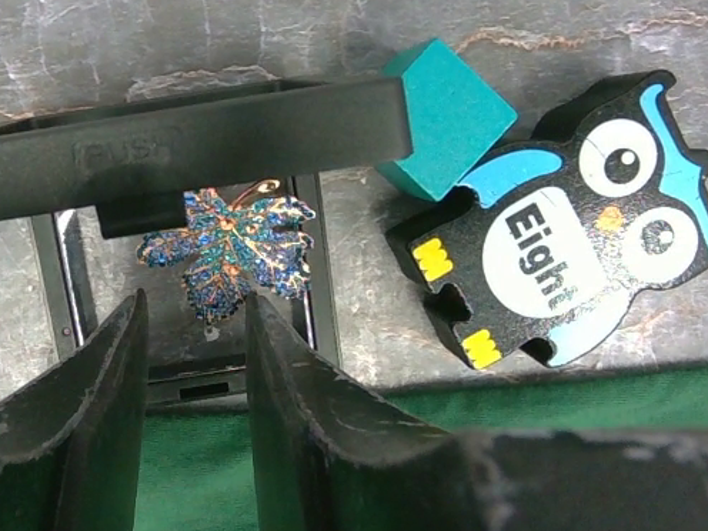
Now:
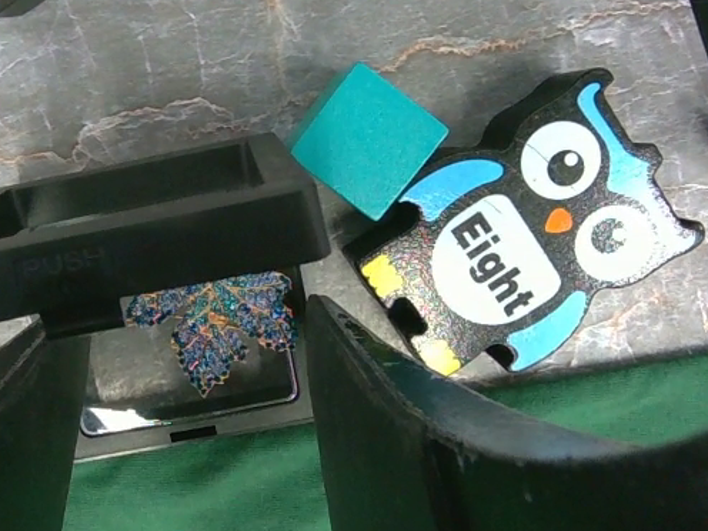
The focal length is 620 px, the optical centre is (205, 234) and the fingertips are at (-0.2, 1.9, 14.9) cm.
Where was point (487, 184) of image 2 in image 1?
[544, 176]
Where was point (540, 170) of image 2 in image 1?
[597, 166]
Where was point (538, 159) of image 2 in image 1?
[597, 155]
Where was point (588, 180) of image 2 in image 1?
[642, 180]
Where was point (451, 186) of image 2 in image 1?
[510, 174]
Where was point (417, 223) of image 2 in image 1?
[473, 209]
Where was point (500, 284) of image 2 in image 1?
[547, 277]
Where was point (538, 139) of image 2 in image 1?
[599, 134]
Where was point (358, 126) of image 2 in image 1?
[430, 103]
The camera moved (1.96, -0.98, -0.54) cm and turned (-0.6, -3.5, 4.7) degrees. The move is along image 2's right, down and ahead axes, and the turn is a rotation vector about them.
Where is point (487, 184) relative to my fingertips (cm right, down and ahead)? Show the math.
Match in image 1: (544, 176)
Lens distortion: small
Corrected for the turn = (544, 176) rotated by (0.6, 3.5, -4.7) degrees = (589, 137)
Disparity in x = 589 - 487 = 102 px
Pixels from centre = 589 - 205 = 384 px
Depth = (focal length · move right - pixels from centre · move ahead) / disparity = (620 · 1.96 - 384 · (-0.54)) / 102 = (1215.2 - (-207.36)) / 102 = 1422.56 / 102 = 13.9 cm
Right of the camera = (x - centre x) · depth / focal length = (487 - 205) · 13.9 / 620 = 6.3 cm
Down from the camera = (y - centre y) · depth / focal length = (184 - 234) · 13.9 / 620 = -1.1 cm
From the fingertips = (right, down, depth) - fingertips = (6.3, -1.1, 13.9) - (-0.2, 1.9, 14.9) = (6.5, -3.0, -1.0) cm
Is that point where the fingertips would close? no
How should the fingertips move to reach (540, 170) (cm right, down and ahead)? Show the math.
Match in image 1: (597, 166)
Lens distortion: small
Corrected for the turn = (597, 166) rotated by (0.6, 3.5, -4.7) degrees = (645, 122)
Disparity in x = 645 - 540 = 105 px
Pixels from centre = 645 - 205 = 440 px
Depth = (focal length · move right - pixels from centre · move ahead) / disparity = (620 · 1.96 - 440 · (-0.54)) / 105 = (1215.2 - (-237.6)) / 105 = 1452.8 / 105 = 13.8 cm
Right of the camera = (x - centre x) · depth / focal length = (540 - 205) · 13.8 / 620 = 7.5 cm
Down from the camera = (y - centre y) · depth / focal length = (170 - 234) · 13.8 / 620 = -1.4 cm
From the fingertips = (right, down, depth) - fingertips = (7.5, -1.4, 13.8) - (-0.2, 1.9, 14.9) = (7.7, -3.3, -1.1) cm
Is that point where the fingertips would close? no
